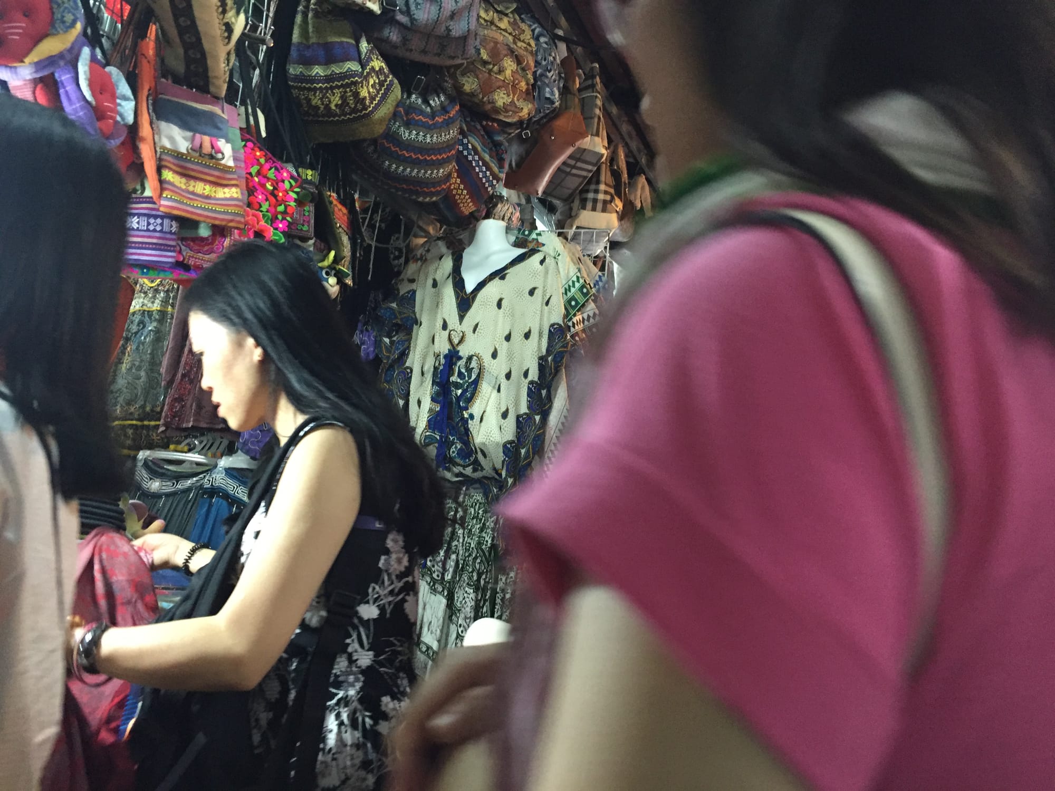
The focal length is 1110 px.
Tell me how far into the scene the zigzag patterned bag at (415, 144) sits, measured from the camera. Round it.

231 cm

